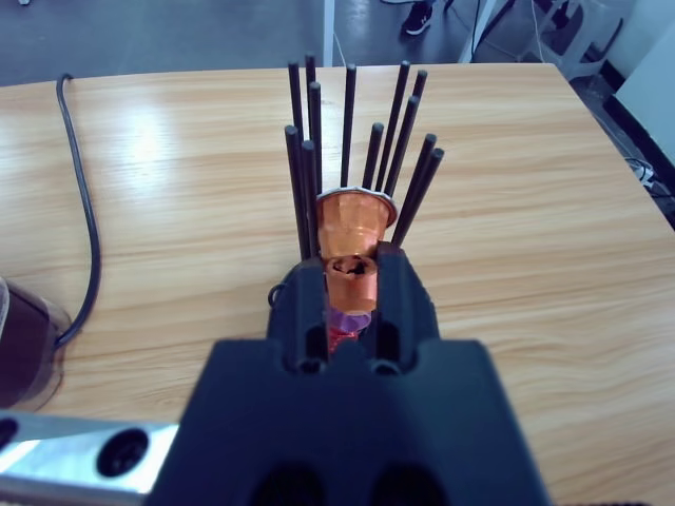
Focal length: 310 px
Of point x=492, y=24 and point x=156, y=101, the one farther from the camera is point x=492, y=24.
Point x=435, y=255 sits 31 cm from the camera.
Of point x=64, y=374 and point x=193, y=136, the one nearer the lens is point x=64, y=374.
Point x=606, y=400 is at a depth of 26 cm.
